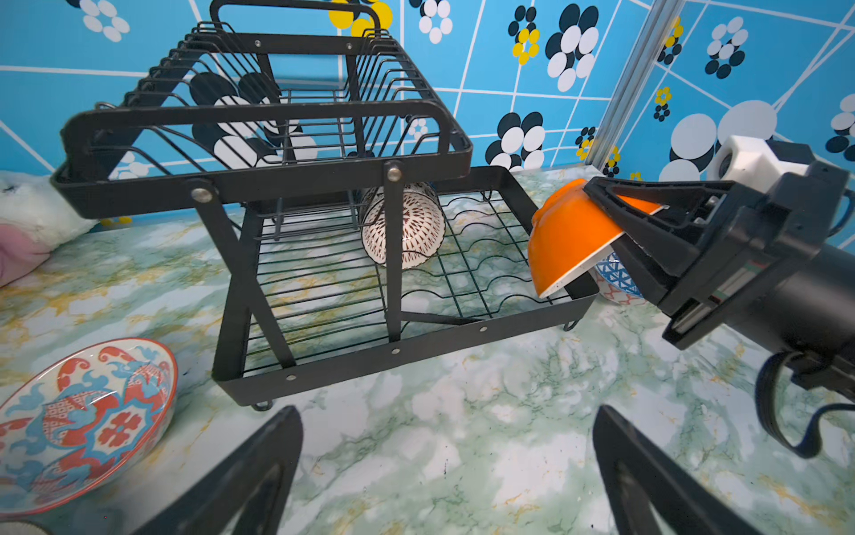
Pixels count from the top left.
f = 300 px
Q: How far in front of the tool tip does the orange bowl at pixel (574, 232) sit along the approach axis, ignoring sideways offset? In centimetres, please. Round it.
A: 13 centimeters
Q: Gripper needs to face the orange bowl at pixel (574, 232). What's the shift across and up/down? In centimetres, please. Round it.
A: 9 centimeters to the right and 1 centimeter up
Q: In this wrist-cam shot, is the dish rack at pixel (295, 244) right of the fingers? True or false?
A: False
Q: How deep is the dish rack at pixel (295, 244) relative to the fingertips, in the gripper's pointing direction? In centimetres, please. Round it.
A: 35 centimeters
